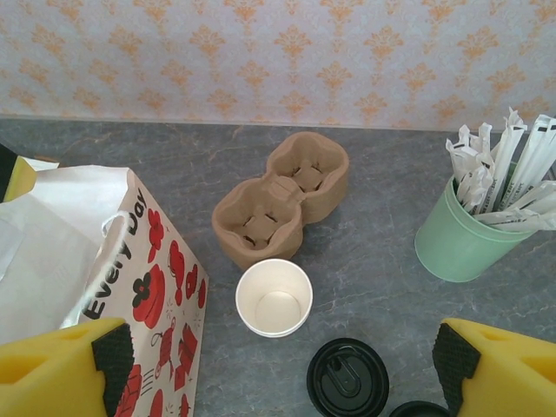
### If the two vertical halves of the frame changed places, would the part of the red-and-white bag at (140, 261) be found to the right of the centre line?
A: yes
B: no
A

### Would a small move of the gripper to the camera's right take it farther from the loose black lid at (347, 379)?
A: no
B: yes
A

